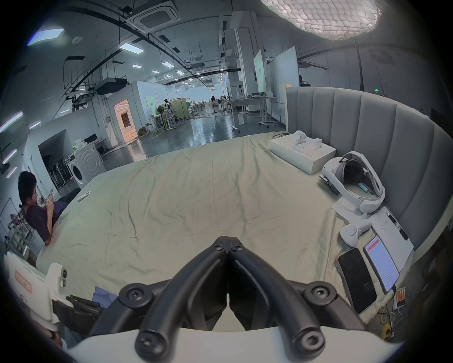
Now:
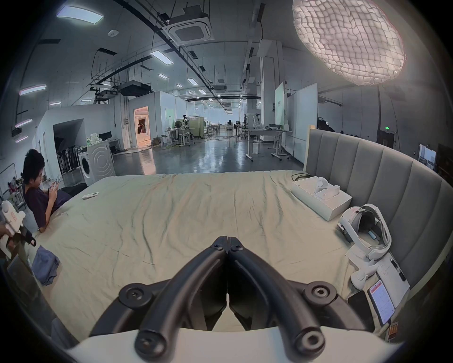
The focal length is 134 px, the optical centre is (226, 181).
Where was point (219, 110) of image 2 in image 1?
[201, 89]
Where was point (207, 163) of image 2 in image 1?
[196, 141]
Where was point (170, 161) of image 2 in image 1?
[159, 147]
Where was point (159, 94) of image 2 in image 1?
[136, 84]
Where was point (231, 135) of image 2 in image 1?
[216, 111]
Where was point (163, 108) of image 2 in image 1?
[143, 97]
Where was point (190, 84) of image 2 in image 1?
[167, 68]
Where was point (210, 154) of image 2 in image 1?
[199, 132]
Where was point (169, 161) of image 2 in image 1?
[158, 147]
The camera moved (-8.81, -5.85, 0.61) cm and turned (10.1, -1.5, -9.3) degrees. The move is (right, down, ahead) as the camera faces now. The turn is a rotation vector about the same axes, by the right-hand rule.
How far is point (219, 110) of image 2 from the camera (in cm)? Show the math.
Match in image 1: (201, 89)
Lens distortion: too large to triangulate
Estimated depth ≈ 649.0 cm
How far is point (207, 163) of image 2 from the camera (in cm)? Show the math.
Match in image 1: (196, 141)
Lens distortion: small
Corrected for the turn = (196, 141) rotated by (-10.1, 1.5, 9.3) degrees = (205, 162)
Shift in x = 205 - 207 = -2 px, too small to triangulate
Estimated depth ≈ 315.6 cm
